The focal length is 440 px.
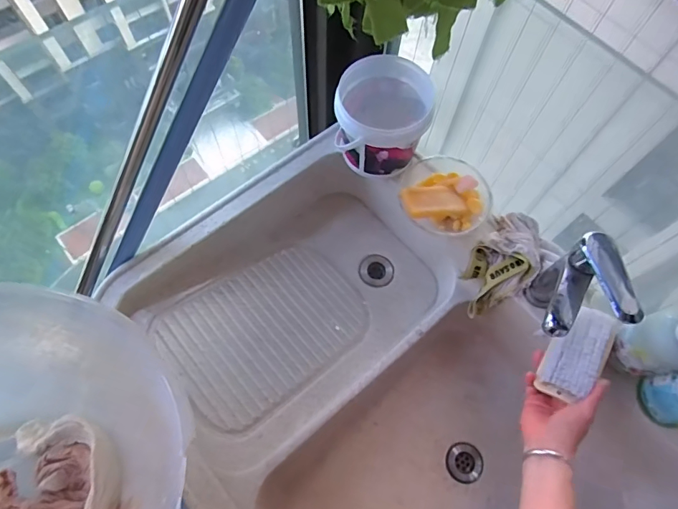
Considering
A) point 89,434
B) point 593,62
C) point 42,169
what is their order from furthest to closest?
point 42,169 > point 593,62 > point 89,434

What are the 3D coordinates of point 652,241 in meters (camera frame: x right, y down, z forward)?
(0.514, -0.021, 0.727)

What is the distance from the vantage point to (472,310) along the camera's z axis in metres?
0.708

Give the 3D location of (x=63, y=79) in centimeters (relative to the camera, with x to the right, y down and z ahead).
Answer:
(-41.4, -26.2, 66.7)

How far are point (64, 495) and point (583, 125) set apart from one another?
89.7cm

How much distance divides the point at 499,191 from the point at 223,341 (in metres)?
0.641

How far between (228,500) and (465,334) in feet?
1.583

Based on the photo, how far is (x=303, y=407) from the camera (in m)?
0.659

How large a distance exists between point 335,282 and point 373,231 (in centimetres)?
13.0

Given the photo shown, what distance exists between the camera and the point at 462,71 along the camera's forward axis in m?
0.865

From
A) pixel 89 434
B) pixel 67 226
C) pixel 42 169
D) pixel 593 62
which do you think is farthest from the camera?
pixel 67 226

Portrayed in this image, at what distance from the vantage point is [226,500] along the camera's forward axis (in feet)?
1.808

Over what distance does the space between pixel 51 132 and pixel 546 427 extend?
839 mm

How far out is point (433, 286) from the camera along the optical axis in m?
0.797

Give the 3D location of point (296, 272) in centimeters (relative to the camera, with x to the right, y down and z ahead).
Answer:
(-7.6, 3.3, 79.2)

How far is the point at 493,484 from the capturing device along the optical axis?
2.472ft

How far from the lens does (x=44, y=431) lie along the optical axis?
54.2 centimetres

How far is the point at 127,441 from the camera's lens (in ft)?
1.868

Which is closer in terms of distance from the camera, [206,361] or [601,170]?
[206,361]

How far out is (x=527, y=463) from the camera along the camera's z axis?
52.9 cm

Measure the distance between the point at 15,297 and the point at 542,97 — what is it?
0.791 metres

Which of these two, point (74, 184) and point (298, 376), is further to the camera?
point (74, 184)

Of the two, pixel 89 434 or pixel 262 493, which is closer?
pixel 89 434
